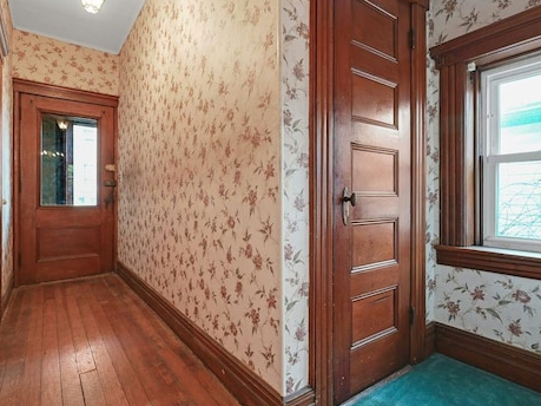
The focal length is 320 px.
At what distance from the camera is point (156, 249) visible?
8.75ft

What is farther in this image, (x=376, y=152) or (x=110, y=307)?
(x=110, y=307)

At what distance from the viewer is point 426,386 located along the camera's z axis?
5.38 feet

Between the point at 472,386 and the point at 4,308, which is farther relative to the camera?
the point at 4,308

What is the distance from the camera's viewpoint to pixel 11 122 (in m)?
3.24

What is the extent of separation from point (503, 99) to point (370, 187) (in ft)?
3.52

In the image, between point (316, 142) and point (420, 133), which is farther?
point (420, 133)

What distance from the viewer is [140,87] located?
3.11 m

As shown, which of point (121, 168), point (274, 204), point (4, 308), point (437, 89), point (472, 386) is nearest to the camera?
point (274, 204)

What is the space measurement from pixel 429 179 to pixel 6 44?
3.45m

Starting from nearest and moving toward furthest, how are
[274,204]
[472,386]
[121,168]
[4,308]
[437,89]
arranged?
[274,204], [472,386], [437,89], [4,308], [121,168]

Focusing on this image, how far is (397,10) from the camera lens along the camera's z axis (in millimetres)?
1798

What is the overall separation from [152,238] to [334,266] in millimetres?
1839

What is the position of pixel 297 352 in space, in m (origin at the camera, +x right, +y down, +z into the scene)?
(0.11, 0.62, 1.33)

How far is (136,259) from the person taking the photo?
10.5 ft

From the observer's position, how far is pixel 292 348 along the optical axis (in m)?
1.32

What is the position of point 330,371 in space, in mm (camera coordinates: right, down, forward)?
(265, 737, 1405)

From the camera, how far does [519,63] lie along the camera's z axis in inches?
69.8

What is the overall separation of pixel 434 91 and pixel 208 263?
5.74 ft

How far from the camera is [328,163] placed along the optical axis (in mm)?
1379

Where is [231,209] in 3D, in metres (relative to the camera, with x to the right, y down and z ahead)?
(-0.19, 0.03, 1.60)

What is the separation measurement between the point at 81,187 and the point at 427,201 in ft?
11.8

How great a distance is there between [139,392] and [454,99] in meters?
2.37
